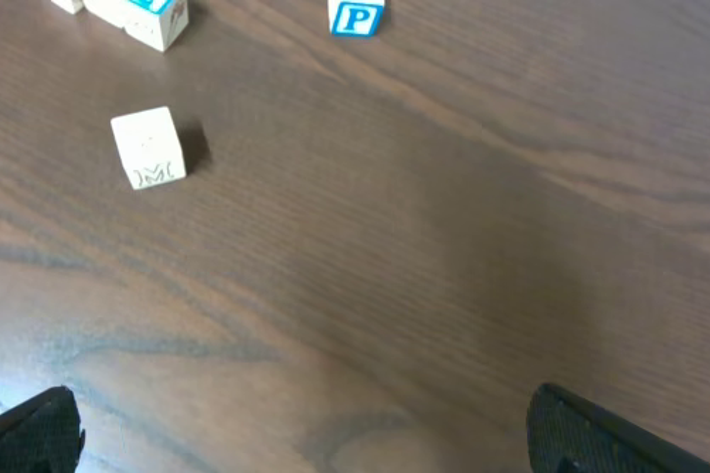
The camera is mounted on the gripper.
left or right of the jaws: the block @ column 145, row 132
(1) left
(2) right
(1)
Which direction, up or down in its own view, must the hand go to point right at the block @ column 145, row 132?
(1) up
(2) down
(1)
